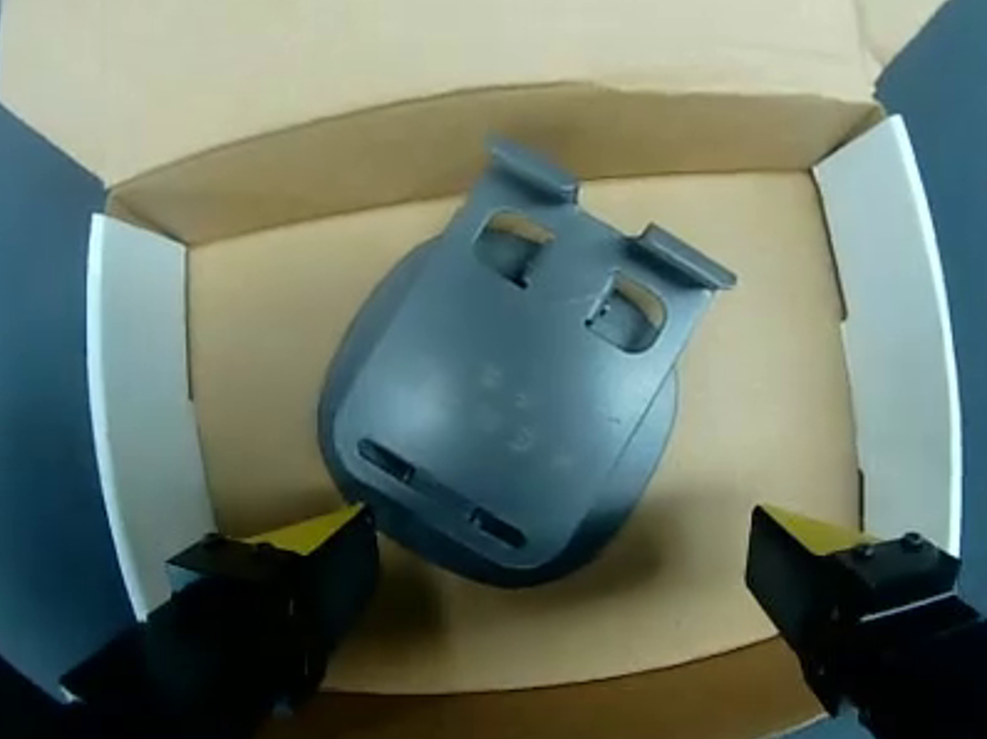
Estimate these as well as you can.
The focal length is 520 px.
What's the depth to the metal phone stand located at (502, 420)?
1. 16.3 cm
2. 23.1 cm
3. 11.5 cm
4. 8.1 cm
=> 3. 11.5 cm
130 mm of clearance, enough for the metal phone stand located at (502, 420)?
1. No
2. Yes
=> 2. Yes
